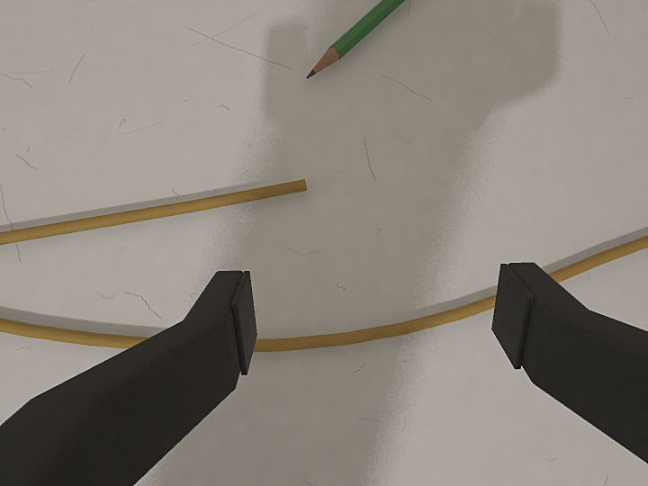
Please compare point (382, 451) and point (595, 106) and say which is nearer to the camera.
point (382, 451)

How far into the scene is point (402, 179), counting from the camera? Answer in centimetres. Round it. Spell it out.
twenty-one centimetres

Range to the pencil seen at (355, 33)? Answer in centimetres. Round it. Spell it out.
twenty-one centimetres

